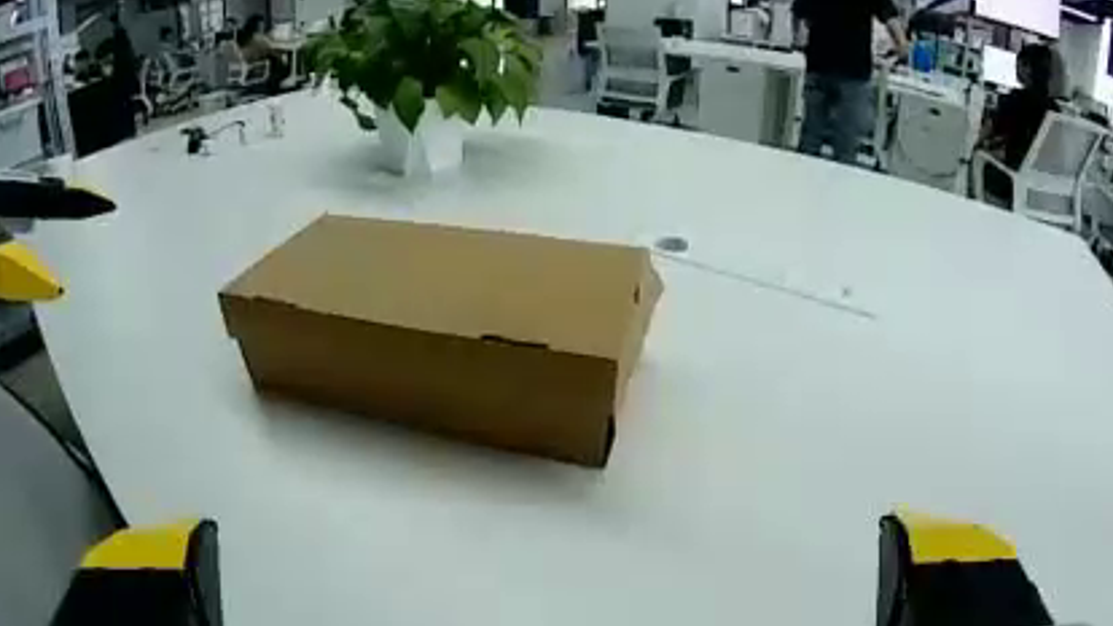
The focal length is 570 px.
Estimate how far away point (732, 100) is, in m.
3.099
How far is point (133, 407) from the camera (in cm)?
38.2
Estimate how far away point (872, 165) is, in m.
2.657
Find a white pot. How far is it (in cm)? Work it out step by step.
Position in the image: (426, 151)
Edges: (381, 144), (464, 136)
Size in the image = sqrt((464 - 381)**2 + (144 - 136)**2) = 83 px
Actual size ~ 14.0 cm
Distance = focal length * actual size / size in the image = 570 * 14.0 / 83 = 96.1 cm
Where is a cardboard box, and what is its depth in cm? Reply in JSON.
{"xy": [474, 334], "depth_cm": 33.2}
